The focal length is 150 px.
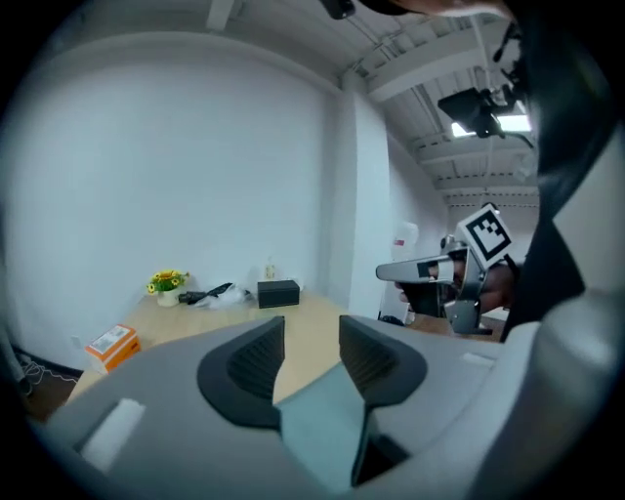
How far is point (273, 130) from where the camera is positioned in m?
0.869

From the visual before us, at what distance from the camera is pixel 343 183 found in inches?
45.68

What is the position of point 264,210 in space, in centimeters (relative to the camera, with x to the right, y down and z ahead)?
(-31.6, -23.7, 91.0)

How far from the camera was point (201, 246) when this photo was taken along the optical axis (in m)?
0.715

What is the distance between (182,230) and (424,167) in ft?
12.831

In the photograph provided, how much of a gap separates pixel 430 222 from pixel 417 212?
859mm

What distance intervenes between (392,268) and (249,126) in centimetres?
114.4

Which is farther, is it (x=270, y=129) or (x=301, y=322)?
(x=270, y=129)

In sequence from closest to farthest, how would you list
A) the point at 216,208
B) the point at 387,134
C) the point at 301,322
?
the point at 301,322 → the point at 216,208 → the point at 387,134

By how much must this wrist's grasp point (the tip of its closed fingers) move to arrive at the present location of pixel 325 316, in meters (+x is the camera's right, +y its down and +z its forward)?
(0.048, 0.260, 0.513)

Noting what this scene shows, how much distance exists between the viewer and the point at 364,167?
1089 mm

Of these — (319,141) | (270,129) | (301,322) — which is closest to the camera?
(301,322)

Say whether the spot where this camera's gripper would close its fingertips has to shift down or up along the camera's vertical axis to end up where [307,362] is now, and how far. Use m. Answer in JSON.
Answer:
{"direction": "down", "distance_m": 0.278}

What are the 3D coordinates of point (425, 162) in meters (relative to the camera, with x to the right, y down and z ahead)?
(2.150, -1.624, 2.195)

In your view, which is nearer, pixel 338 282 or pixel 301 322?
pixel 301 322

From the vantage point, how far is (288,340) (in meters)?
0.452

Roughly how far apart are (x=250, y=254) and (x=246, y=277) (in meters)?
0.153

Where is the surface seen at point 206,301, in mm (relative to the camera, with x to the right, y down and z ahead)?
(-497, 254, 579)

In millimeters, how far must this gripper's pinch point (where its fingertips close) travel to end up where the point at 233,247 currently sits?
863

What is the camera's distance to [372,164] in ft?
3.744

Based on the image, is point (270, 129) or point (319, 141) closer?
point (270, 129)

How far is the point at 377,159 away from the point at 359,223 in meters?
0.671

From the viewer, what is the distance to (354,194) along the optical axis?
1080mm

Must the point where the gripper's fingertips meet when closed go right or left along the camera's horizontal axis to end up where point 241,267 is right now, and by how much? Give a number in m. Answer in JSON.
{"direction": "left", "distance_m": 0.450}

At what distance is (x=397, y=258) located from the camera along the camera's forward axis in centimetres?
147.7

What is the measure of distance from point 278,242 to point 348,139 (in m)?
1.058

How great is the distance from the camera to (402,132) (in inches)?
75.89
